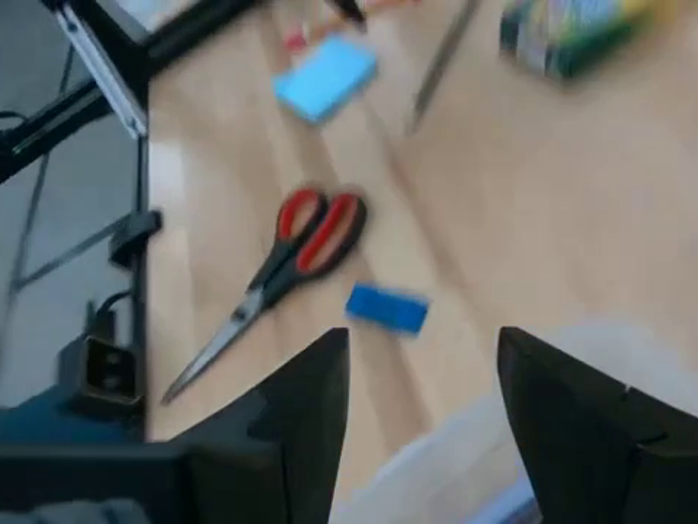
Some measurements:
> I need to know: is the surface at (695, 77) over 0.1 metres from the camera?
yes
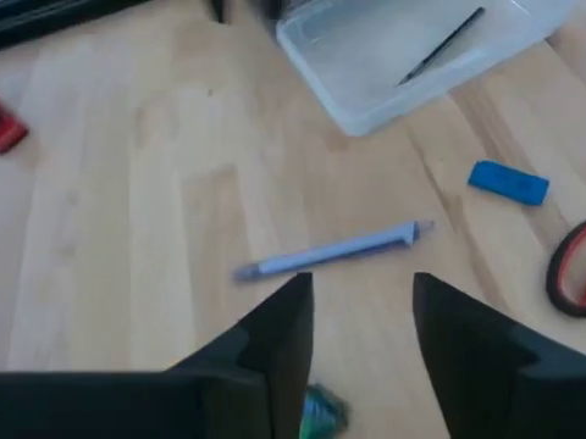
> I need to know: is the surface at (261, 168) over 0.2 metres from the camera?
yes
